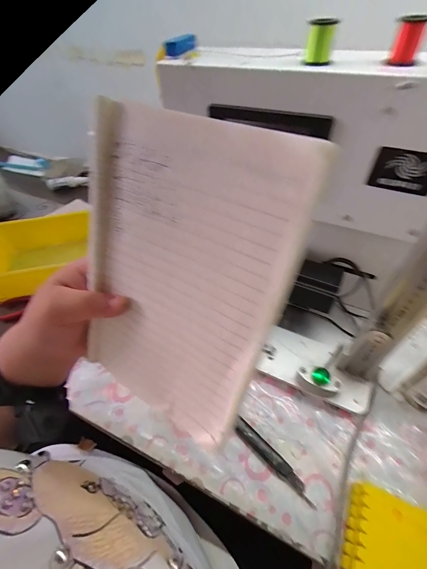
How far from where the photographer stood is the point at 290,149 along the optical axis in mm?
119

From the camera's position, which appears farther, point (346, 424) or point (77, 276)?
point (346, 424)

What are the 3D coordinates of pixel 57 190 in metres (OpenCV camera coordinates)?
(-0.469, -0.282, 0.822)

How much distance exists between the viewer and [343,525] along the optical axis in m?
0.299

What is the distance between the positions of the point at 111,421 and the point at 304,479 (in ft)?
0.866

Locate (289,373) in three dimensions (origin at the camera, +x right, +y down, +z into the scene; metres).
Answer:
(0.112, 0.131, 0.401)

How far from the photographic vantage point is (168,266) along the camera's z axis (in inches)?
7.04

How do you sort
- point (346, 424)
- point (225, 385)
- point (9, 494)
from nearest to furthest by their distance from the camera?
point (225, 385)
point (9, 494)
point (346, 424)

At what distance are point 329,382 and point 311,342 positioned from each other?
0.076m

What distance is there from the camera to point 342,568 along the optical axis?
0.906ft

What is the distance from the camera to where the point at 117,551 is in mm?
204

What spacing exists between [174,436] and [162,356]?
0.226 m

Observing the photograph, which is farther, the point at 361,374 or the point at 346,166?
the point at 361,374

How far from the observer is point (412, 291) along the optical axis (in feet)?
0.838

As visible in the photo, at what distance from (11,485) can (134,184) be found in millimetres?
238

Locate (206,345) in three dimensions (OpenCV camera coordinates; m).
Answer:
(-0.004, 0.040, 0.178)

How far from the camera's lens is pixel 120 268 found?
0.199m

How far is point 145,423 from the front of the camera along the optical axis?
378 mm

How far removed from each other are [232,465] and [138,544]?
0.158m

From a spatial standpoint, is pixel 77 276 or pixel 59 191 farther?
pixel 59 191

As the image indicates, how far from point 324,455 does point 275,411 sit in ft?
0.250

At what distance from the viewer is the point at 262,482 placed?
33.2cm

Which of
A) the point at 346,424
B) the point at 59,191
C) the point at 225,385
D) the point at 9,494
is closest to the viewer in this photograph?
the point at 225,385
